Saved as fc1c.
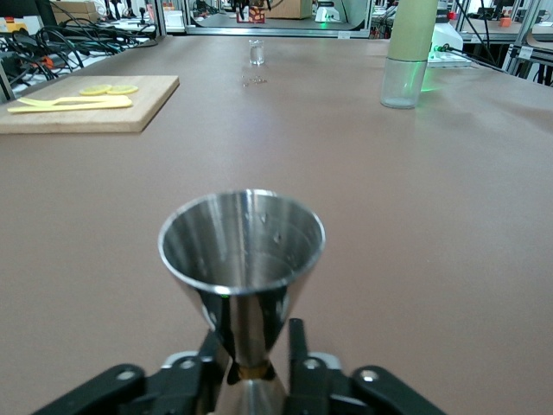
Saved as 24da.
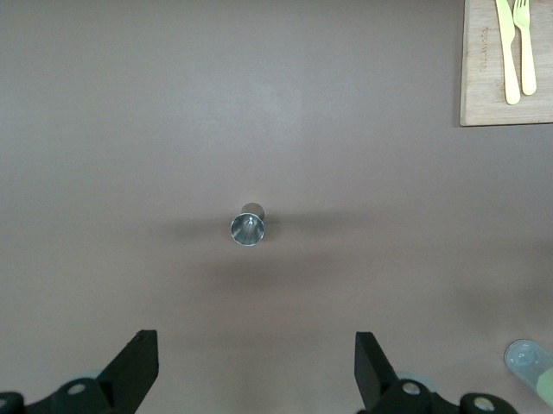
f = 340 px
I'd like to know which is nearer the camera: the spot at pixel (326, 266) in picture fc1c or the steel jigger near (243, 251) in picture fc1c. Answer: The steel jigger near (243, 251) in picture fc1c.
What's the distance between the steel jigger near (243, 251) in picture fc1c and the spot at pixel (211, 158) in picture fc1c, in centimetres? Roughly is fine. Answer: About 31 centimeters.
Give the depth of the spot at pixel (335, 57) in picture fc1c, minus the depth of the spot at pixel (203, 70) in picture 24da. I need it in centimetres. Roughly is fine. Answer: 60 centimeters.
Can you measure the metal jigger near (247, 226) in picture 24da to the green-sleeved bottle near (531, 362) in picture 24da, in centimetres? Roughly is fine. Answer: About 58 centimeters.
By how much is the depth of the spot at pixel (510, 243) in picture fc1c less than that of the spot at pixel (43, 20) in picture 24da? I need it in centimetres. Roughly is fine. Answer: 23 centimeters.
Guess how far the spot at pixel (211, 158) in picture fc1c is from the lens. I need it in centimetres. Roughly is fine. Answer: About 42 centimeters.
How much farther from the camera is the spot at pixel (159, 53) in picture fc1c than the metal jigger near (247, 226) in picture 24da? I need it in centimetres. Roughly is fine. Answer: 67 centimeters.
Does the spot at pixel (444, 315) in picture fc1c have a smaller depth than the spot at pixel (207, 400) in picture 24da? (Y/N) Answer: Y.
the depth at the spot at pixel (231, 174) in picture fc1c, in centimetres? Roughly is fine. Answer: About 39 centimeters.
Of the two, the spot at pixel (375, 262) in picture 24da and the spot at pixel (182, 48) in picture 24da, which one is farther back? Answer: The spot at pixel (375, 262) in picture 24da.
